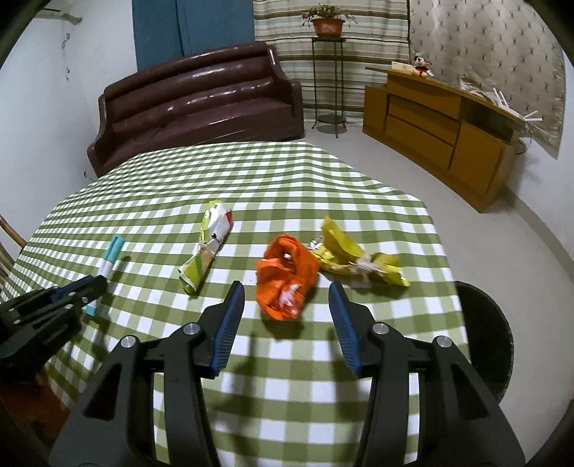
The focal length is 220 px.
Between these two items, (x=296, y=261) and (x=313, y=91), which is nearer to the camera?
(x=296, y=261)

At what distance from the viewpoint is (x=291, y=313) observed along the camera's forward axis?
4.41 inches

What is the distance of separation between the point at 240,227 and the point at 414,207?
0.552 ft

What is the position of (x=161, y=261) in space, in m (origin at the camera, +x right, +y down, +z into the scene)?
(-0.111, 0.025, 0.173)

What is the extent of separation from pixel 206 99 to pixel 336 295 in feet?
6.15

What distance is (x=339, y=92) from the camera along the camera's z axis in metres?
1.58

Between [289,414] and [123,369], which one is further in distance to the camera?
[289,414]

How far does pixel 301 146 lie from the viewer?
0.35 metres

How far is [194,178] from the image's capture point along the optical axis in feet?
0.98

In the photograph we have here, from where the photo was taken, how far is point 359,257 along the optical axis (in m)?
0.14

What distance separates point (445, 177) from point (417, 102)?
1.605 ft

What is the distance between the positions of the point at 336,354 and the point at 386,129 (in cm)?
169.4

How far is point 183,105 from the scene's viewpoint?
141.5 centimetres

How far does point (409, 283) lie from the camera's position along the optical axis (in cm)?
13.3

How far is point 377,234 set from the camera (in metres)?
0.17

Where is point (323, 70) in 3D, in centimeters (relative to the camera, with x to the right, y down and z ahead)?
(29.3, -135.0, 146.6)

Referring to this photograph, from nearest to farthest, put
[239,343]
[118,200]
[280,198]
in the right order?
[239,343] < [280,198] < [118,200]

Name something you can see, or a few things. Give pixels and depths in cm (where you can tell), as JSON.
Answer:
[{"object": "green-and-white checked cloth", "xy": [287, 180], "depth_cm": 26.0}, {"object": "scrunched orange plastic wrapper", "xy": [287, 280], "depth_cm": 12.2}, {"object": "crumpled yellow foil packet", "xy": [344, 252], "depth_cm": 14.1}, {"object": "tube", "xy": [109, 260], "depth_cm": 15.6}, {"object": "dark round bin", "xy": [484, 341]}]
